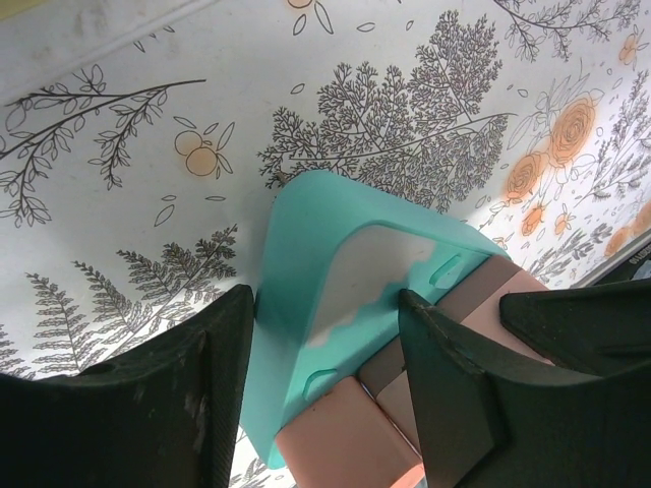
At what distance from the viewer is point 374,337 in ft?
0.500

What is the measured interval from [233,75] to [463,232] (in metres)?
0.112

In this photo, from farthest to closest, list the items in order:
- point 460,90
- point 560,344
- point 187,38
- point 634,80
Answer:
point 634,80
point 460,90
point 560,344
point 187,38

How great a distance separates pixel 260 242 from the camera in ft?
0.517

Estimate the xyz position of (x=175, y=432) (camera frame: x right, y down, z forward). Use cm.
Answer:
(-2.8, 3.6, 7.5)

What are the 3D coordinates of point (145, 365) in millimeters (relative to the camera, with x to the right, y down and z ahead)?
(-33, 23, 75)

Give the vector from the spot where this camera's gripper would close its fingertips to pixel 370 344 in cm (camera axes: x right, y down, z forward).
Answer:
(1.8, 2.0, 0.5)

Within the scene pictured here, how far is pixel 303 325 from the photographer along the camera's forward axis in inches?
4.97

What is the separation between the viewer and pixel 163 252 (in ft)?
0.456

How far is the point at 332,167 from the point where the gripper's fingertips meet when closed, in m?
0.050

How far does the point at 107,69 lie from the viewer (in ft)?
0.353

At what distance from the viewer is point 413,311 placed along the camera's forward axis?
0.395ft

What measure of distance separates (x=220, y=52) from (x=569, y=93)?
0.623ft

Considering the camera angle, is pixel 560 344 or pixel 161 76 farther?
pixel 560 344

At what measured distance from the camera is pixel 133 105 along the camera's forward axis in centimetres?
11.4

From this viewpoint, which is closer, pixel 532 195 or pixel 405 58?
pixel 405 58

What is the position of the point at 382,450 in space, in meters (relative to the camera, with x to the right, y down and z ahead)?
(0.022, 0.073, 0.139)

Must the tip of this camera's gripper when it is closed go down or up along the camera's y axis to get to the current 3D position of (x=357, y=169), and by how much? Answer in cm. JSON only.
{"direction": "up", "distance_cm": 5.0}

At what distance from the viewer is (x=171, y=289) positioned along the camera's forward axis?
147mm

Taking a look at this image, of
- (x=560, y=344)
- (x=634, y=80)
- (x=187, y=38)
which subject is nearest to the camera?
(x=187, y=38)

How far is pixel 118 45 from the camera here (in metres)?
0.082

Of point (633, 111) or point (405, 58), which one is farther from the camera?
point (633, 111)

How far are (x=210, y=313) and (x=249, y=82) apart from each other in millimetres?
74

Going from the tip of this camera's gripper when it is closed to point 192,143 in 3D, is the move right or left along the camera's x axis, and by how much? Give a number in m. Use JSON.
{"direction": "left", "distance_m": 0.043}

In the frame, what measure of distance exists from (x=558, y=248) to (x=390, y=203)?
0.211 meters

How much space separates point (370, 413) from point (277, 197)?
0.282ft

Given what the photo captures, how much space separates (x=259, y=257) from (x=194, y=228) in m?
0.030
